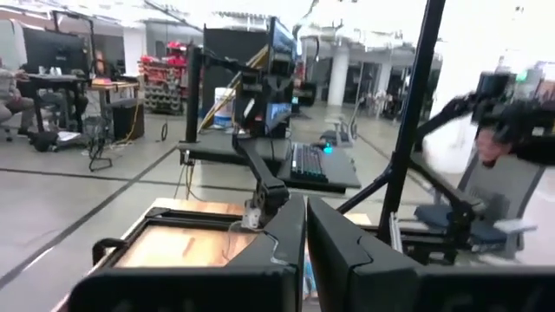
### How far is the surface at (46, 233) from me, looking through this camera? Measure in feet. No need to be exact.
7 feet.

### How far is the surface at (418, 242) from me, looking through this camera? Measure in feet. No need to be exact.
3 feet.

### How far is the surface at (92, 170) from me, looking through this camera? Measure in feet. No need to be exact.
10 feet.

### How far is the surface at (515, 222) from me, looking through this camera? Measure in feet. No need to be exact.
5 feet.

### How far is the surface at (27, 61) from me, looking through this camera? Measure in feet. No need to be exact.
11 feet.

### How far is the surface at (146, 56) from me, looking through this camera? Measure in feet. No need to be exact.
14 feet.

### What's the camera depth reading for the surface at (465, 77)? Measure in feet. No need to be exact.
12 feet.

